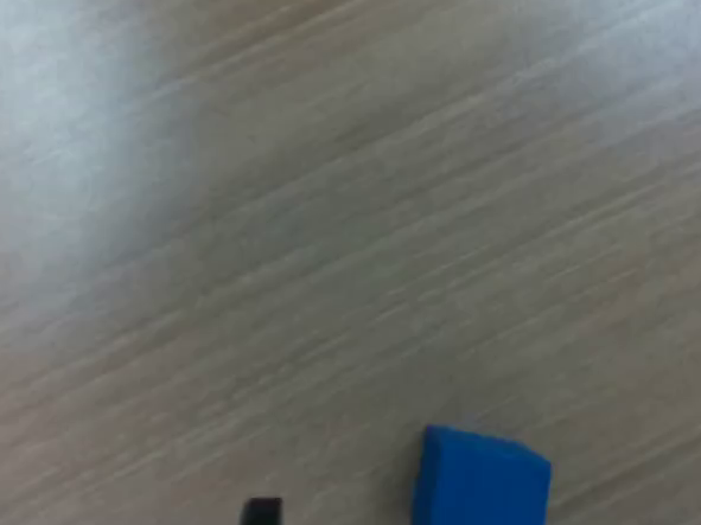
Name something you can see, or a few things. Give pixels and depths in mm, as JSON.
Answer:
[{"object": "blue cube", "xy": [480, 487], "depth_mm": 162}]

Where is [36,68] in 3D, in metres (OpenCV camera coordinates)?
(-0.082, -0.051, 0.191)

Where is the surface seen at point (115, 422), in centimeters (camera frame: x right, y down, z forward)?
(-6.0, 4.1, 18.7)

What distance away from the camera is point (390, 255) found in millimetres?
191

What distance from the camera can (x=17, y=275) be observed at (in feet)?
0.616

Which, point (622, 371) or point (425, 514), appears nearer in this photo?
point (425, 514)

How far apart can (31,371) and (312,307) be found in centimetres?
7.4

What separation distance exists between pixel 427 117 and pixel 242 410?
0.300 ft

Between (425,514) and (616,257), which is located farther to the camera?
(616,257)

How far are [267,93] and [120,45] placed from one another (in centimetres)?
4.0

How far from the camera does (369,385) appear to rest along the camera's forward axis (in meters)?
0.189

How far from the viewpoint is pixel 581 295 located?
0.193 m

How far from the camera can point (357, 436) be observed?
188 millimetres

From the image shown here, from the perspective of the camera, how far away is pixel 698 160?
0.196 metres

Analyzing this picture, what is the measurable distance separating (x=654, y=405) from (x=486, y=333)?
0.154ft

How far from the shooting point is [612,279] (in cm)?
19.3

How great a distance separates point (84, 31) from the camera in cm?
19.2
